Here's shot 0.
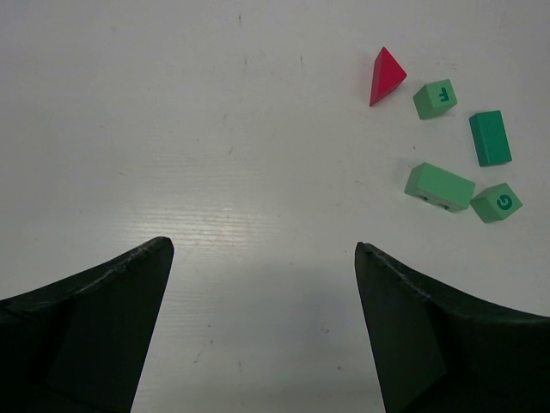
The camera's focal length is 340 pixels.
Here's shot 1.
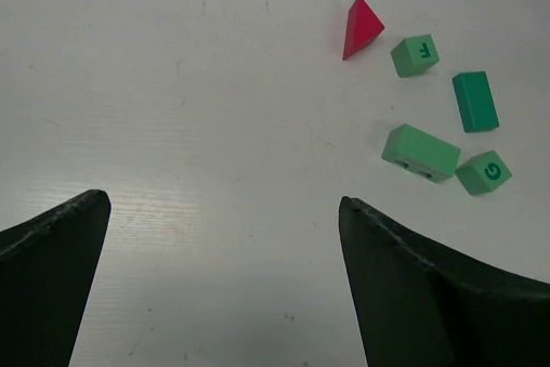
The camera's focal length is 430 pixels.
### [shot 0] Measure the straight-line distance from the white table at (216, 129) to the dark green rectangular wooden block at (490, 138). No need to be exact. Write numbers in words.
thirty centimetres

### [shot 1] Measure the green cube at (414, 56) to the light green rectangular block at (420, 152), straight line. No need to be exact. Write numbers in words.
nine centimetres

